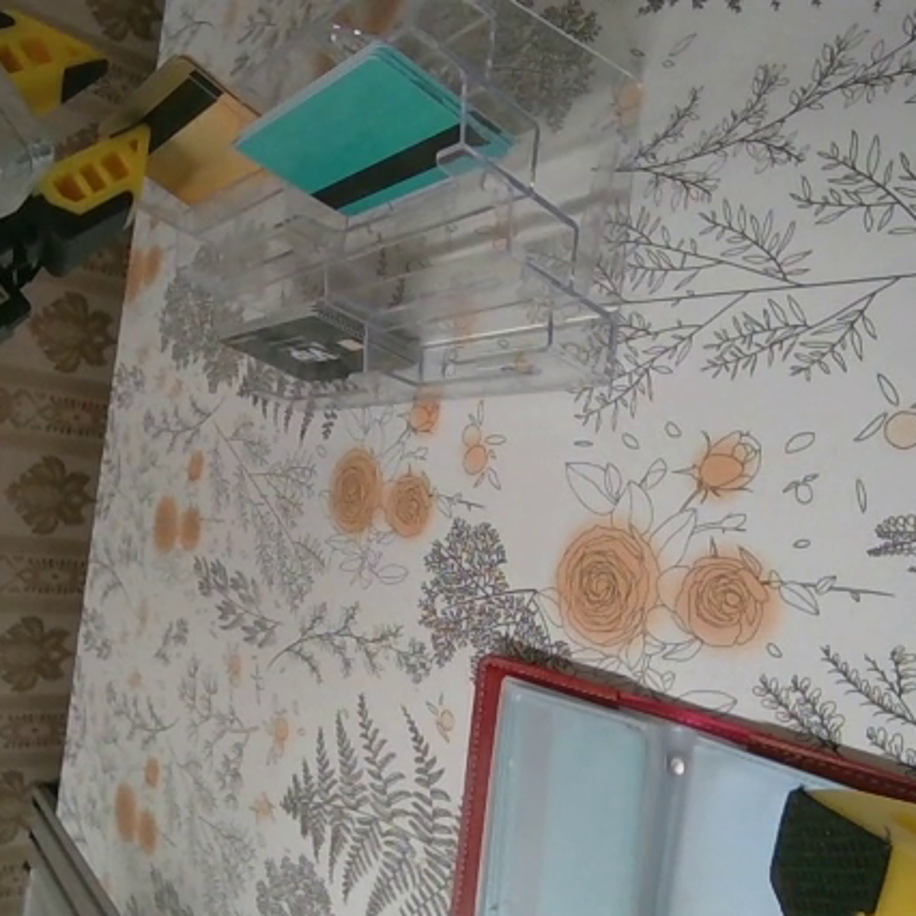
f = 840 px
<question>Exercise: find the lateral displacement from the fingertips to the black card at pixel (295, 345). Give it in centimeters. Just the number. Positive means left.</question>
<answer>2.6</answer>
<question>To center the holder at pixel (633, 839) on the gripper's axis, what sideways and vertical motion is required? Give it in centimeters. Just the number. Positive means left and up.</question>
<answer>-8.1, -11.9</answer>
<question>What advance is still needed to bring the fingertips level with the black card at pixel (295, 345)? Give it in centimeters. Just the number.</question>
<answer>30.0</answer>
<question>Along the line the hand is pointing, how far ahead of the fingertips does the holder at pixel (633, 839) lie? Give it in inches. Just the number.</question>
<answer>4.4</answer>
